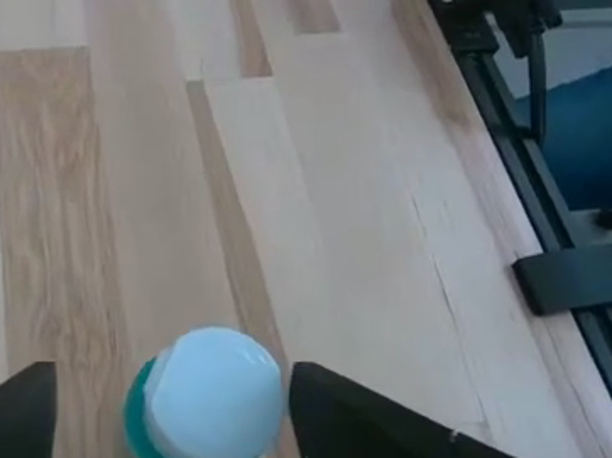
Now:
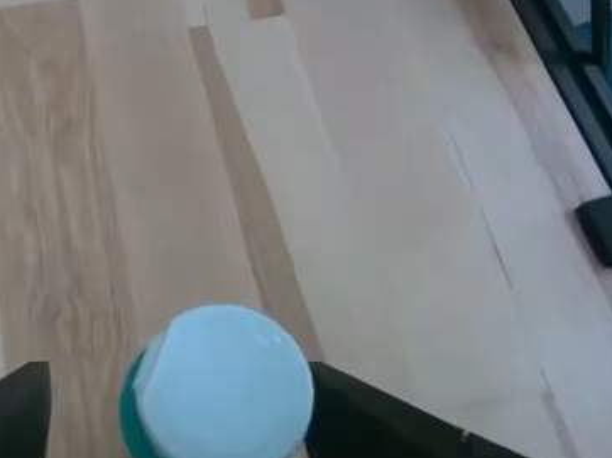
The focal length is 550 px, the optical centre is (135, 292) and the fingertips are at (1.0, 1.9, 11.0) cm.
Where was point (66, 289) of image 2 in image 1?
[66, 309]
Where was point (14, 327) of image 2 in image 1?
[17, 340]
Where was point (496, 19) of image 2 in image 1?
[451, 92]
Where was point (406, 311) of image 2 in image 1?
[365, 344]
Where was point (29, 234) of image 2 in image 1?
[35, 258]
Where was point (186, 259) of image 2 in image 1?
[176, 287]
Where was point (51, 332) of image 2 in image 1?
[51, 347]
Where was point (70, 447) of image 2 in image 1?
[65, 452]
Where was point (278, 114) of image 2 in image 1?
[262, 164]
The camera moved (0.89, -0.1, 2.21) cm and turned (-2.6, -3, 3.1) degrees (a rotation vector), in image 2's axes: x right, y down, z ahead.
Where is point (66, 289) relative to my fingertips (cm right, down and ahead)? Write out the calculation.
Match in image 1: (66, 309)
Lens distortion: small
Corrected for the turn = (66, 309) rotated by (2.6, 3, -3.1) degrees = (95, 287)
Parallax in x = 95 − 66 = 29 px
Pixels from centre = 95 − 135 = -40 px
Depth = (focal length × move right − pixels from centre × move ahead) ÷ parallax = (550 × 0.89 − (-40) × 2.21) ÷ 29 = (489.5 − (-88.4)) ÷ 29 = 577.9 ÷ 29 = 19.9 cm
Right of the camera = (x − centre x) × depth ÷ focal length = (66 − 135) × 19.9 ÷ 550 = -2.5 cm
Down from the camera = (y − centre y) × depth ÷ focal length = (289 − 292) × 19.9 ÷ 550 = -0.1 cm
Offset = (right, down, depth) − fingertips = (-2.5, -0.1, 19.9) − (1.0, 1.9, 11.0) = (-3.5, -2.0, 8.9) cm
Between the fingers? no
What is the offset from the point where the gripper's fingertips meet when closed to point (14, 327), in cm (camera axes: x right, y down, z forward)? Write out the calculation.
Match in image 1: (17, 340)
Lens distortion: small
Corrected for the turn = (17, 340) rotated by (2.6, 3, -3.1) degrees = (49, 320)
Parallax in x = 49 − 14 = 35 px
Pixels from centre = 49 − 135 = -86 px
Depth = (focal length × move right − pixels from centre × move ahead) ÷ parallax = (550 × 0.89 − (-86) × 2.21) ÷ 35 = (489.5 − (-190.06)) ÷ 35 = 679.56 ÷ 35 = 19.4 cm
Right of the camera = (x − centre x) × depth ÷ focal length = (14 − 135) × 19.4 ÷ 550 = -4.3 cm
Down from the camera = (y − centre y) × depth ÷ focal length = (327 − 292) × 19.4 ÷ 550 = 1.2 cm
Offset = (right, down, depth) − fingertips = (-4.3, 1.2, 19.4) − (1.0, 1.9, 11.0) = (-5.3, -0.7, 8.4) cm
Between the fingers? no
